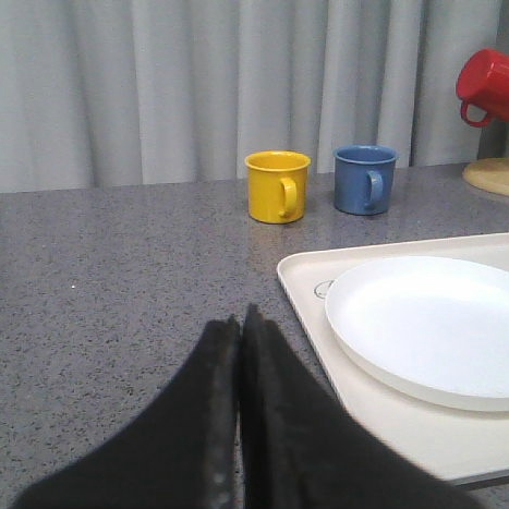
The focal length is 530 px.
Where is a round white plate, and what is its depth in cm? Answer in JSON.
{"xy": [457, 332], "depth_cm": 41.9}
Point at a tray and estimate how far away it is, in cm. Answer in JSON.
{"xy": [462, 446], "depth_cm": 31.5}
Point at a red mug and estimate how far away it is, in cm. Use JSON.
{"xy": [500, 84], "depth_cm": 65.7}
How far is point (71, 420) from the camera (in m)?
0.341
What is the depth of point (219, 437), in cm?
7.2
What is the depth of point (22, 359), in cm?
39.9
